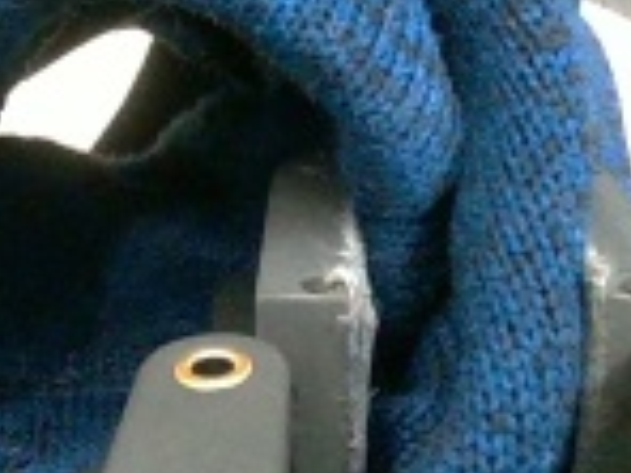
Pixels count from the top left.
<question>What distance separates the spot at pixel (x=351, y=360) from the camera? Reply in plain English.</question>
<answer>It's roughly 79 mm from the lens.</answer>
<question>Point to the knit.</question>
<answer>(x=390, y=83)</answer>
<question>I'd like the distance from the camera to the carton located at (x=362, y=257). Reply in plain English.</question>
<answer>No carton in view, so I can't say.</answer>
